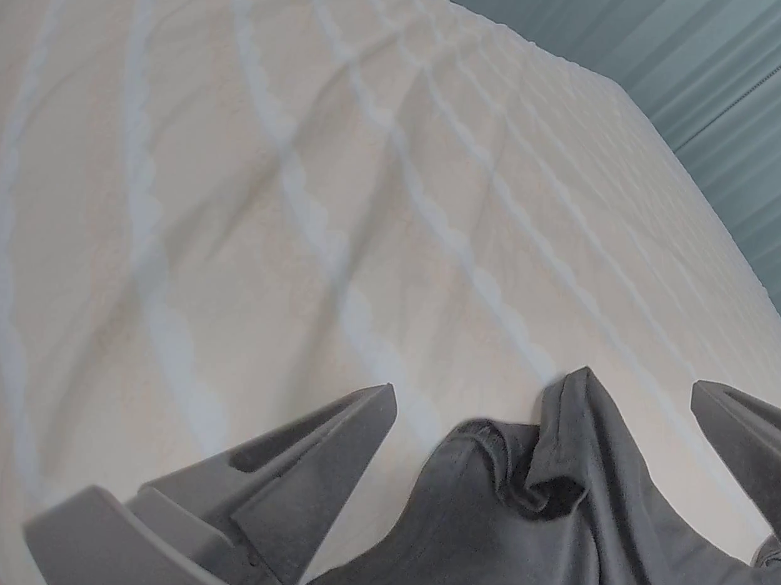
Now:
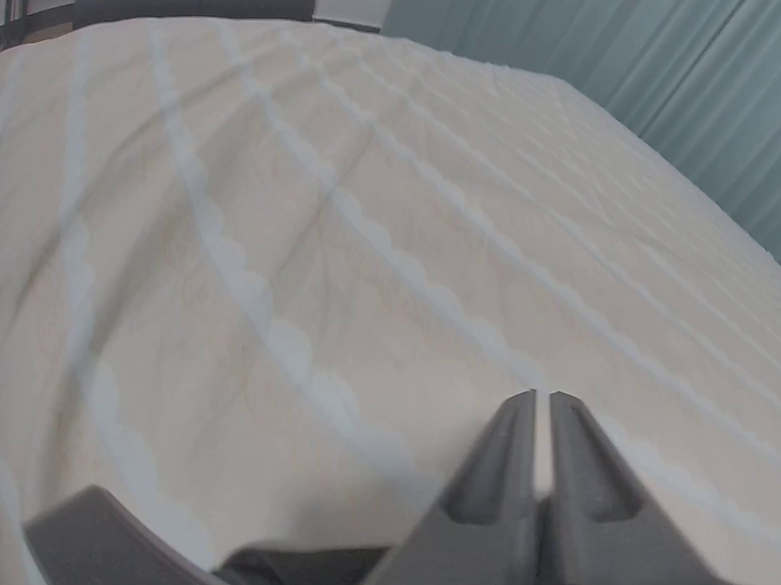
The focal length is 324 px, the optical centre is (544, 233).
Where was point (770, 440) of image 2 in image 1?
hidden
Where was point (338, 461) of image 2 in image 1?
[520, 366]
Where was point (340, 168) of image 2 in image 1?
[492, 155]
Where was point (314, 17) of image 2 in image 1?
out of view
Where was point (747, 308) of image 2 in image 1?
[739, 329]
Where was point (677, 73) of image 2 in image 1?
[722, 105]
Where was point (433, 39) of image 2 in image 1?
[499, 11]
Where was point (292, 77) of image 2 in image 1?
[436, 55]
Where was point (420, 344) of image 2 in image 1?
[556, 299]
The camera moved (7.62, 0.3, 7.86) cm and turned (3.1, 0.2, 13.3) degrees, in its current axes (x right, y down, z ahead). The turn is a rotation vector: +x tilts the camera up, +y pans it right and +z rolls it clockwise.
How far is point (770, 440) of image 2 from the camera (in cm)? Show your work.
Match in image 1: hidden, so can't triangulate
Estimated depth ≈ 22.1 cm
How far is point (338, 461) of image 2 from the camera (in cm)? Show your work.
Match in image 1: (520, 366)
Lens distortion: too large to triangulate
Estimated depth ≈ 8.7 cm
